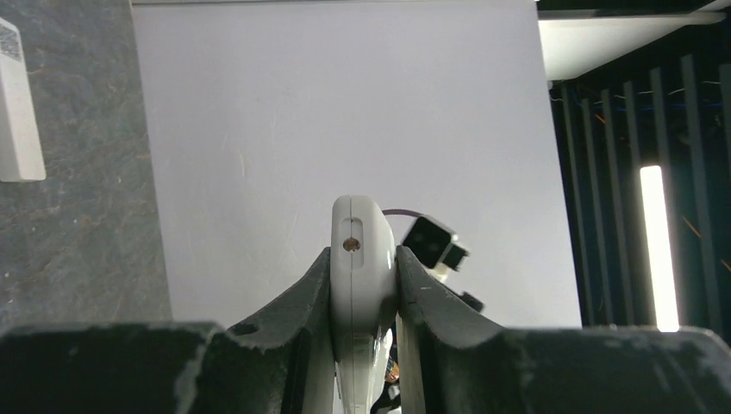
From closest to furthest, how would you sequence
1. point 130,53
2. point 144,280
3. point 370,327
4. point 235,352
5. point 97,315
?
point 235,352, point 370,327, point 97,315, point 144,280, point 130,53

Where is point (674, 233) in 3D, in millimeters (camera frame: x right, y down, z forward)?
(1542, 127, 1874)

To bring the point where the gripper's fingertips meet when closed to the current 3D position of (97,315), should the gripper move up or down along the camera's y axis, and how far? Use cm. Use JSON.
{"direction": "down", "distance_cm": 11.6}

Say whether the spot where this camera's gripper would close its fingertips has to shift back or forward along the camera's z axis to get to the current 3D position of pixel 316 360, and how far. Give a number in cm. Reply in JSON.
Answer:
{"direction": "back", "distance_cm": 6.9}

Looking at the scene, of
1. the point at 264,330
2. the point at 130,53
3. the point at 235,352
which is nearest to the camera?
the point at 235,352

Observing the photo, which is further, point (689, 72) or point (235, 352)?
point (689, 72)

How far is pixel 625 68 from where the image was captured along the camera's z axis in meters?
1.979

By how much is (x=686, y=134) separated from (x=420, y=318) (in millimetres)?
2365

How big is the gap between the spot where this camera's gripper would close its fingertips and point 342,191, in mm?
688

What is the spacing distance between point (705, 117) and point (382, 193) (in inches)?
67.82

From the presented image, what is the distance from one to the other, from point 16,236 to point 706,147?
2.298m

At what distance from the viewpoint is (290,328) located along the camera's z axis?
0.243 ft

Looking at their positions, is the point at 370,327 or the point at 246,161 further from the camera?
the point at 246,161

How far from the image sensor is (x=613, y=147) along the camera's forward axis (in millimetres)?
2095

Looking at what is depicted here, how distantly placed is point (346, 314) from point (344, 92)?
0.788m

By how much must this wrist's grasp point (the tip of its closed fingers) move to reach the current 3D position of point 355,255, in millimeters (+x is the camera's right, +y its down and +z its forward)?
(-3, -4, -39)

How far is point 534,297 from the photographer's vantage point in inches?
36.23

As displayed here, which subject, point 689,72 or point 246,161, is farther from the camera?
point 689,72

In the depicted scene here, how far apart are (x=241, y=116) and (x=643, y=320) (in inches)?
94.91

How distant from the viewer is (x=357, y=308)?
4.18 inches

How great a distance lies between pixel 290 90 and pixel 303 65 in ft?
0.210

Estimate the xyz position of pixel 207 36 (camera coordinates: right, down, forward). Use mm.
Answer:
(-347, -362, 781)

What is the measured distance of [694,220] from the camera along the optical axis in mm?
1884

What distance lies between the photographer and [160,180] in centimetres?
74.6

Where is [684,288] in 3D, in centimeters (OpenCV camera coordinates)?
(159.7, 40.9, 187.7)

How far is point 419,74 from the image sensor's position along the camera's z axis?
2.847 feet

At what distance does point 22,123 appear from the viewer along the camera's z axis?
34.6cm
